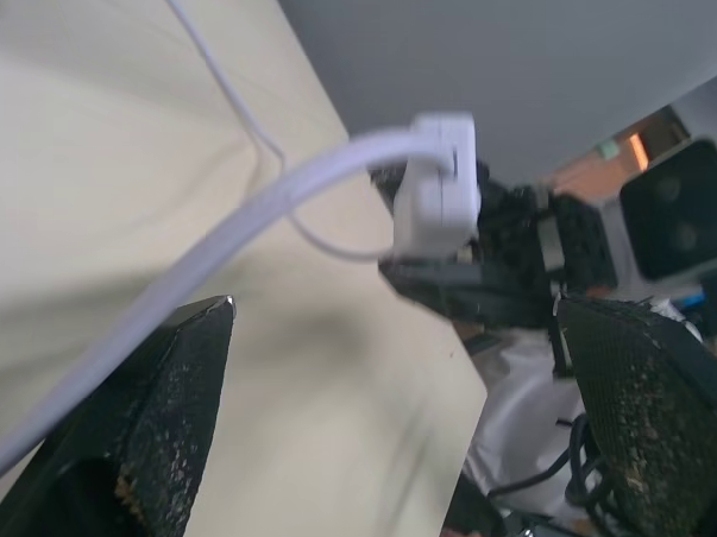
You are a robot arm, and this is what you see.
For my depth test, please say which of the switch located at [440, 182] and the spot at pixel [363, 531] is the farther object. The spot at pixel [363, 531]
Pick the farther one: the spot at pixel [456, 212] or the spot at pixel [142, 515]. The spot at pixel [456, 212]
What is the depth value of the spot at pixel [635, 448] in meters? 0.073 meters
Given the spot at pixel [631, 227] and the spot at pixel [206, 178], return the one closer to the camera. The spot at pixel [631, 227]
